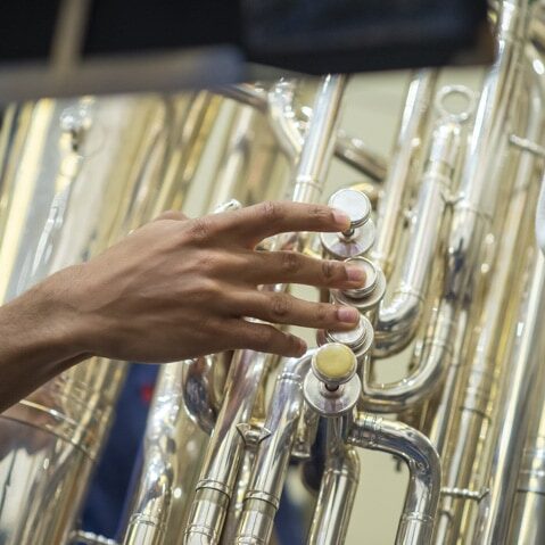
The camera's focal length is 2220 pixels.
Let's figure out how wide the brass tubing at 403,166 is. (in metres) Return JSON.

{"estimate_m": 0.02}

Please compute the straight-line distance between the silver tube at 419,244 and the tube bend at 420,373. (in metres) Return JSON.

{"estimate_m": 0.08}

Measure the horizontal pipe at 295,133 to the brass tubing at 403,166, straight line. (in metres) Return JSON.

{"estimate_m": 0.07}

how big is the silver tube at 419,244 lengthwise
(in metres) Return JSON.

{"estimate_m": 0.15}

